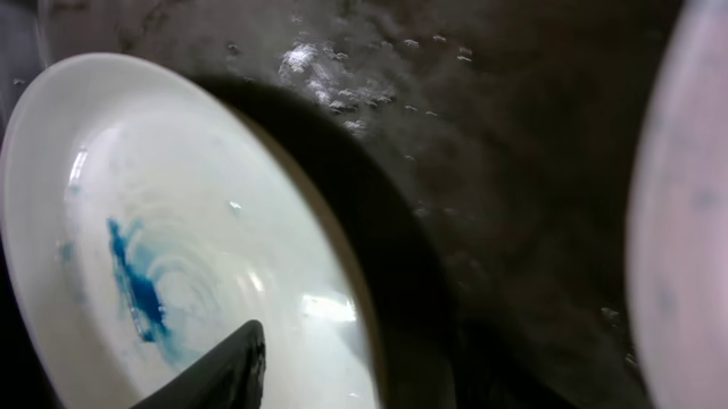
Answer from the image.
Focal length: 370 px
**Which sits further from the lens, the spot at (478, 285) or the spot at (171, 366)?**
spot at (171, 366)

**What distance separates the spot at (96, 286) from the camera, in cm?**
17.5

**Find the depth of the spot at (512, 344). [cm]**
9.1

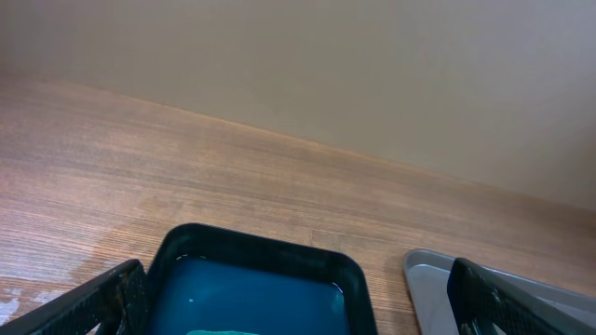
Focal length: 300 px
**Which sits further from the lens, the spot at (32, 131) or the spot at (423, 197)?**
spot at (423, 197)

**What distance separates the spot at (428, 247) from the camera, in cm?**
42.4

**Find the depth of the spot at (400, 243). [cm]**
41.4

